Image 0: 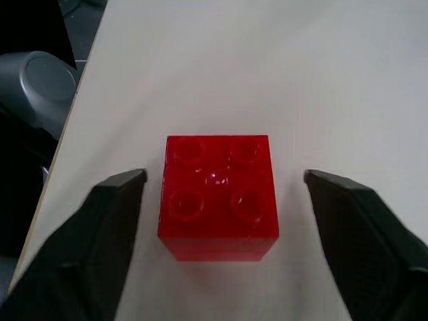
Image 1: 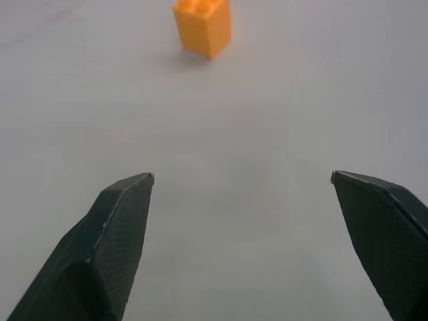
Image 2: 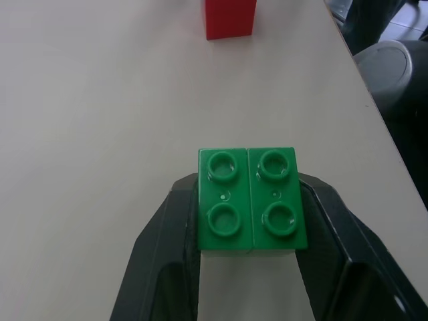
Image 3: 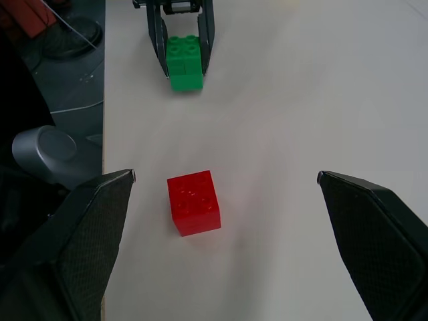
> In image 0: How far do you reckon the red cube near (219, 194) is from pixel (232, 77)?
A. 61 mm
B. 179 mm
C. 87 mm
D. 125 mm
C. 87 mm
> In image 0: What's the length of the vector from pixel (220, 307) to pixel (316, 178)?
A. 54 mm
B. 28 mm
A. 54 mm
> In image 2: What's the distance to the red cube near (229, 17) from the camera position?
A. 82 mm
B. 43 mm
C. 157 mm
C. 157 mm
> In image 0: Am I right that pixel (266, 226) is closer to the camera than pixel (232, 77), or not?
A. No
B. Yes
B. Yes
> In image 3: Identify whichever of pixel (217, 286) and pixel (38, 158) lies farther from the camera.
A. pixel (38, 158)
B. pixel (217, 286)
A. pixel (38, 158)
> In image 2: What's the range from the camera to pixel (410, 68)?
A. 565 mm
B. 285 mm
B. 285 mm
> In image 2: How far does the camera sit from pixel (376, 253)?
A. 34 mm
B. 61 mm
B. 61 mm
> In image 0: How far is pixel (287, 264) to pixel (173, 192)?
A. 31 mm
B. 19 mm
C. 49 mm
C. 49 mm
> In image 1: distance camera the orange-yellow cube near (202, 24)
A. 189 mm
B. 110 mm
A. 189 mm
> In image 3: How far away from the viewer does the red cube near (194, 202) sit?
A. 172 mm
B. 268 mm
A. 172 mm
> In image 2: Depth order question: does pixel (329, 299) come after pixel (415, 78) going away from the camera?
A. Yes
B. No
B. No
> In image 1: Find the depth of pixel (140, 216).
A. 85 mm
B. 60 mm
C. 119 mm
A. 85 mm
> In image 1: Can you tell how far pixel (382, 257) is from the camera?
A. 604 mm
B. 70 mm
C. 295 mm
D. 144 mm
B. 70 mm
